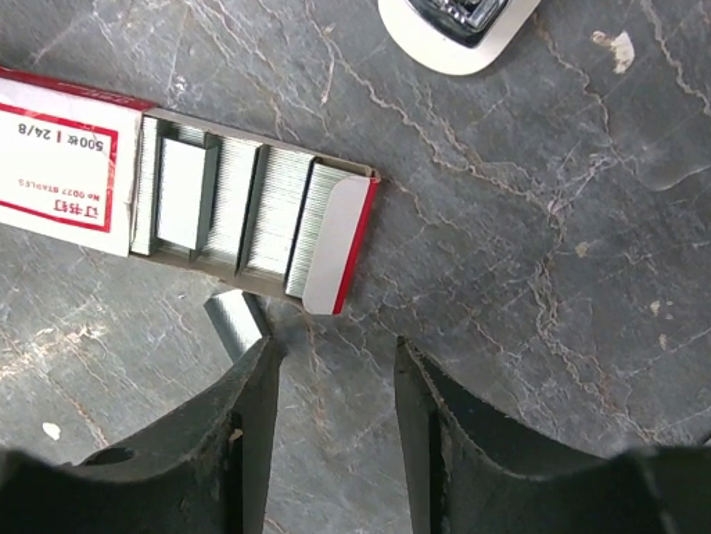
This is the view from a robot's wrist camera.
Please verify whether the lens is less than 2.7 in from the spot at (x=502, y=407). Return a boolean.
false
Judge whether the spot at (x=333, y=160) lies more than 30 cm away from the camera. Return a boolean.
false
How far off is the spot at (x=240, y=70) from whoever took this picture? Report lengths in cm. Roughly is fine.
The spot at (x=240, y=70) appears at a camera distance of 13 cm.
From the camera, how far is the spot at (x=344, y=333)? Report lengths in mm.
The spot at (x=344, y=333) appears at a camera distance of 155 mm.
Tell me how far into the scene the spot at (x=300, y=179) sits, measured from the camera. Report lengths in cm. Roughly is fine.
The distance between the lens and the spot at (x=300, y=179) is 13 cm.
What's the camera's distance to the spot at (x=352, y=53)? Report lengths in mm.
Along the camera's viewing axis, the spot at (x=352, y=53) is 127 mm out.
